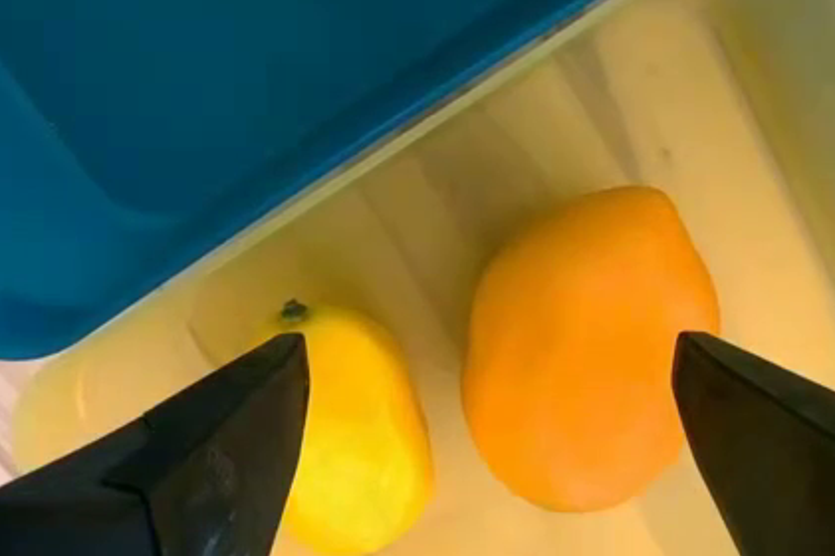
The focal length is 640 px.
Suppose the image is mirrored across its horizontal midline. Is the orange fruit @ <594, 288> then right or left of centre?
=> right
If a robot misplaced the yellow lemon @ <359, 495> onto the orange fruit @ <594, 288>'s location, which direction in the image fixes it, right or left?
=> left
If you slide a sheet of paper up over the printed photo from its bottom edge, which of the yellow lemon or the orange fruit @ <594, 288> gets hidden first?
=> the yellow lemon
